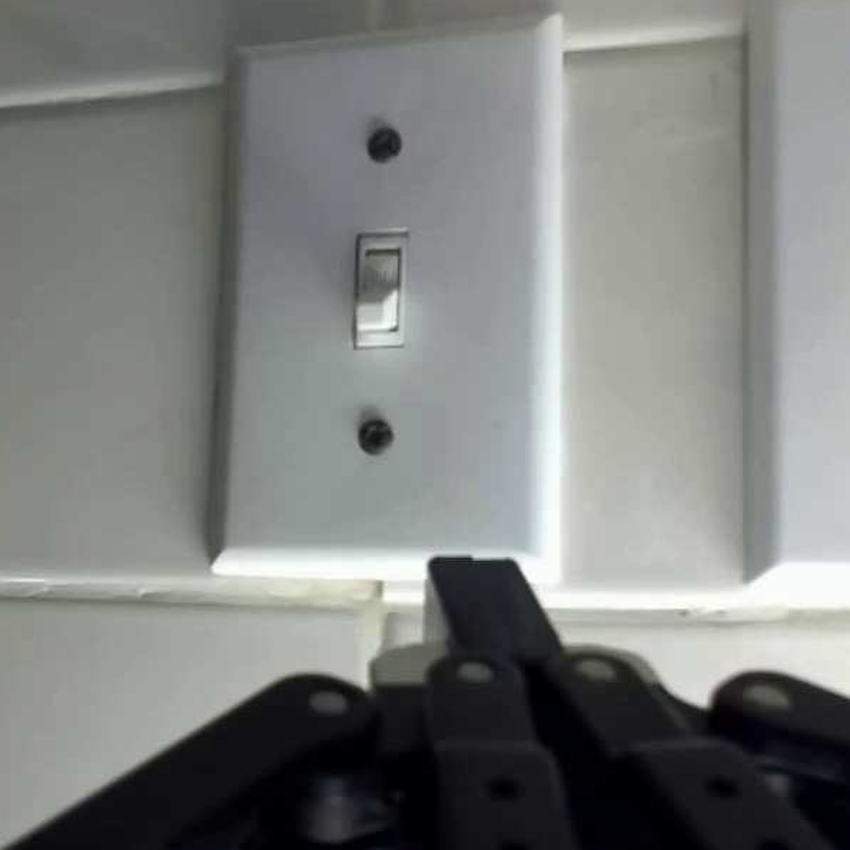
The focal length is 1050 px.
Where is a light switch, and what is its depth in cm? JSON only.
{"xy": [379, 291], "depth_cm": 20.9}
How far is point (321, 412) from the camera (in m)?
0.208
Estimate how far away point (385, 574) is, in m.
0.203
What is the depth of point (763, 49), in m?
0.198
